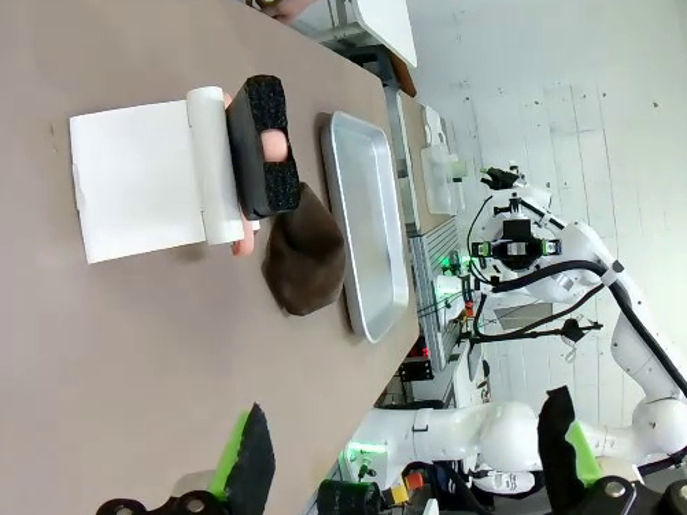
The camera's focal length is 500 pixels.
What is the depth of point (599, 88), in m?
3.11
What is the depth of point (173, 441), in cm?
35.7
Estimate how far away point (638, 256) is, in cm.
323.7
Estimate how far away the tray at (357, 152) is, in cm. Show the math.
True size ≈ 36.4 cm
Opposite edges: (352, 117), (383, 335)
Size in the image = √((383 - 352)² + (335 - 117)²) = 220 px
Distance from the camera = focal length × true size / size in the image = 500 × 36.4 / 220 = 82.7 cm
